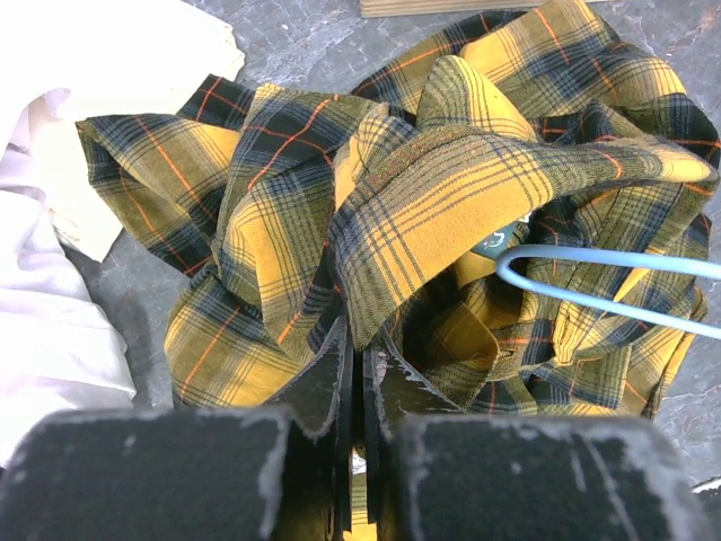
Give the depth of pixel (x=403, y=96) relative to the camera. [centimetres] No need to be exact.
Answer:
37 cm
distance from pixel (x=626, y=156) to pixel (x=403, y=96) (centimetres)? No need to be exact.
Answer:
25 cm
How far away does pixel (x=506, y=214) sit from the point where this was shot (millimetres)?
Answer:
113 mm
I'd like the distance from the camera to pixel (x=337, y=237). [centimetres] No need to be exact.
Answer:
13 cm
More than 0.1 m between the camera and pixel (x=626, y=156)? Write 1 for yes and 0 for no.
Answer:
1
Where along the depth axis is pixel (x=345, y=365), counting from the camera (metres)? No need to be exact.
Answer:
0.10 m
